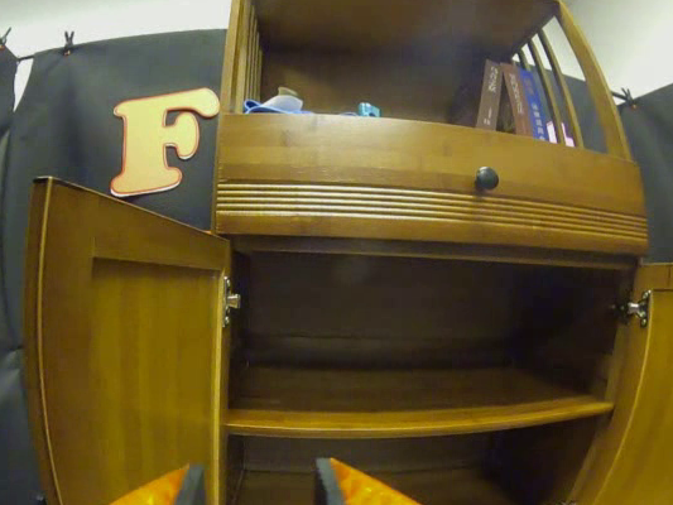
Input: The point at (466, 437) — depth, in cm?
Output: Approximately 76.8 centimetres
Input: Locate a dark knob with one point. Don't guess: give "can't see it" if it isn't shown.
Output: (485, 179)
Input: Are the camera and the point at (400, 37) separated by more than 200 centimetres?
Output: No
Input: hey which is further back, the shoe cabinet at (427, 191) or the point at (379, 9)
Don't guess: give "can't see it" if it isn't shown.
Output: The point at (379, 9)
